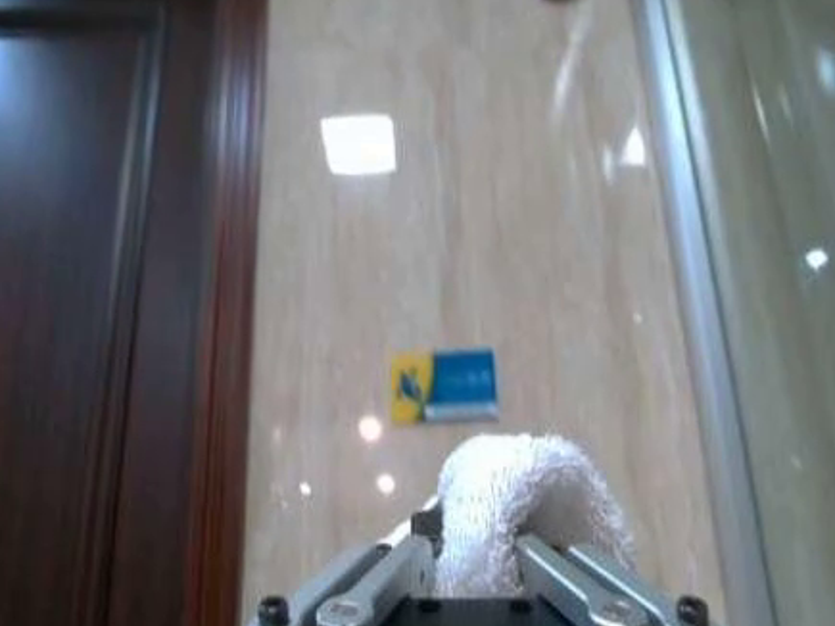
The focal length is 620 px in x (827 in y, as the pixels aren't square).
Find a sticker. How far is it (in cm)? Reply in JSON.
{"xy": [436, 385], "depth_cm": 69.1}
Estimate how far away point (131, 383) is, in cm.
78.3
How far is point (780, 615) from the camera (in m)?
0.582
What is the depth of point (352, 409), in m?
0.685
